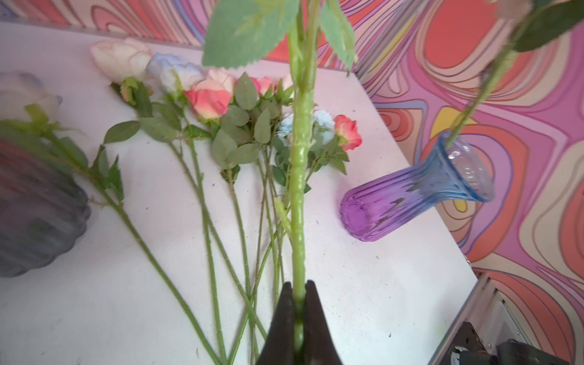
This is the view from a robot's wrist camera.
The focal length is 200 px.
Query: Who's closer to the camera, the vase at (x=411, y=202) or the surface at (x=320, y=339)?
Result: The surface at (x=320, y=339)
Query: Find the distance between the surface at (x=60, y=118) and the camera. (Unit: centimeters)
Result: About 27.3 centimeters
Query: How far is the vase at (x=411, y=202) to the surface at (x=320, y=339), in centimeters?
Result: About 31.0 centimeters
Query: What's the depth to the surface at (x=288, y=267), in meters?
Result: About 0.329 meters
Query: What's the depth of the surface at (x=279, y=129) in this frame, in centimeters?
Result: About 39.7 centimeters
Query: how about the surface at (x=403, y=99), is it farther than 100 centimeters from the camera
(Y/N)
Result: N
